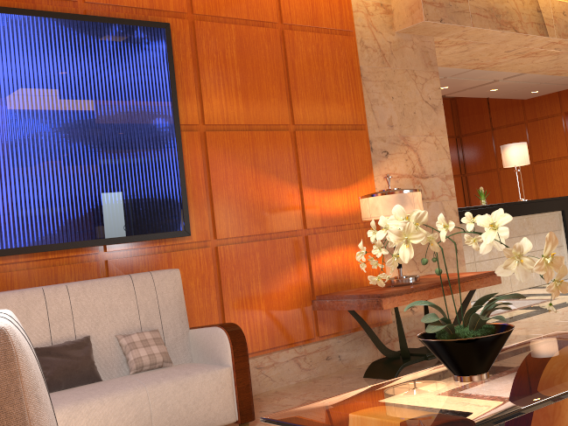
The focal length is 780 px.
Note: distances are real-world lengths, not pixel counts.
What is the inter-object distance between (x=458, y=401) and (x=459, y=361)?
0.23 meters

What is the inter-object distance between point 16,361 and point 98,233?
11.8 ft

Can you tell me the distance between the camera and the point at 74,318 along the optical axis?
4.44 m

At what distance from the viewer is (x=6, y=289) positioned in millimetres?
4528

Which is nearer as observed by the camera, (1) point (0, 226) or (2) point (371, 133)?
(1) point (0, 226)

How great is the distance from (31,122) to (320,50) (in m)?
2.46

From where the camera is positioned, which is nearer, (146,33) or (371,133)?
(146,33)

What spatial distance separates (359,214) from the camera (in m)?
6.22

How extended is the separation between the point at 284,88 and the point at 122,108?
4.53ft

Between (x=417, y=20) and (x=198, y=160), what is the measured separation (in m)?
2.47

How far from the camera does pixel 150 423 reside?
416 cm

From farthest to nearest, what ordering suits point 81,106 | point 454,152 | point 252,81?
point 454,152
point 252,81
point 81,106

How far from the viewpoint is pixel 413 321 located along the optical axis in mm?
6530

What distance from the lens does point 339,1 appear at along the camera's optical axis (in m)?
6.32

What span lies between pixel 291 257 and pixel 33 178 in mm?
1966

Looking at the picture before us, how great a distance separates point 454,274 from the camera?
6.03 meters

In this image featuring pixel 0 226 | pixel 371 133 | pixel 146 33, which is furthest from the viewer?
pixel 371 133

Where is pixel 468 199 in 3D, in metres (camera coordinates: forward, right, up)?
(15.60, 3.75, 0.28)

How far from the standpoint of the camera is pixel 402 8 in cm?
667

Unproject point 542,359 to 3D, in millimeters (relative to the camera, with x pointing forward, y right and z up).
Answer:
(2834, 941, -531)

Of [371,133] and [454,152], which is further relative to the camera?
[454,152]

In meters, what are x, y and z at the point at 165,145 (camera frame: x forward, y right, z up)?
(5.16, -0.78, 0.45)

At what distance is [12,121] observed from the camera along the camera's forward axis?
4568mm
